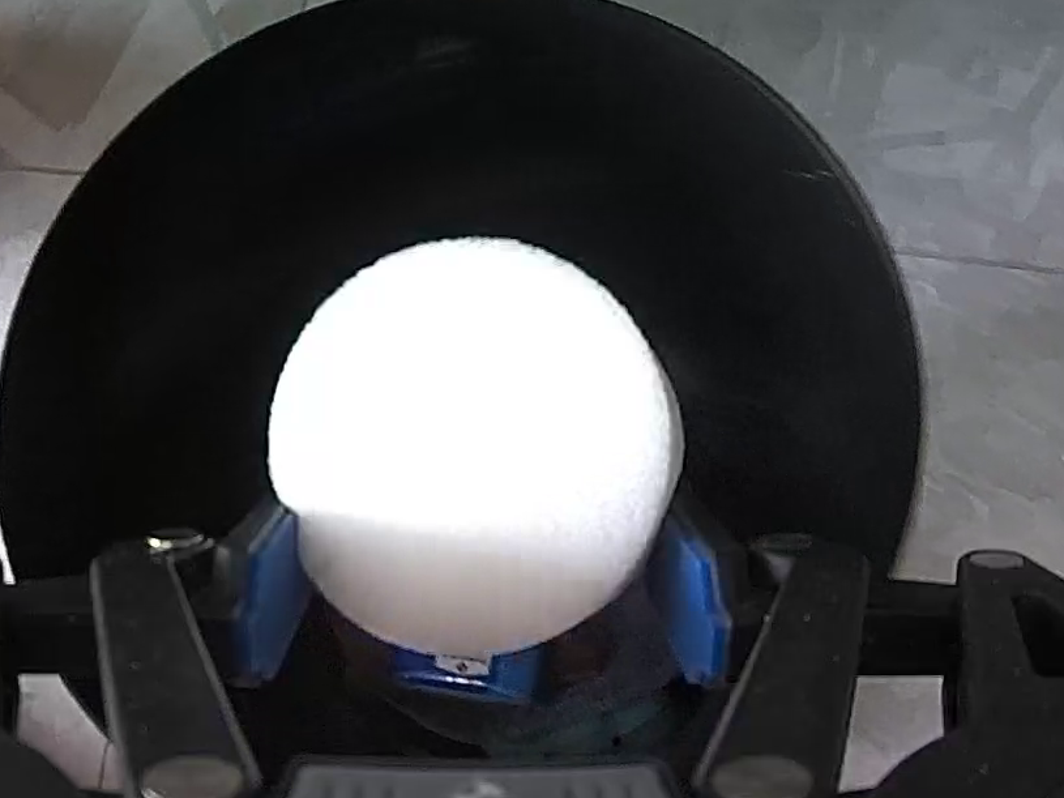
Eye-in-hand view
How wide is the white foam ball, so I know how far to open the claw? 49 mm
The white foam ball — depth? 118 mm
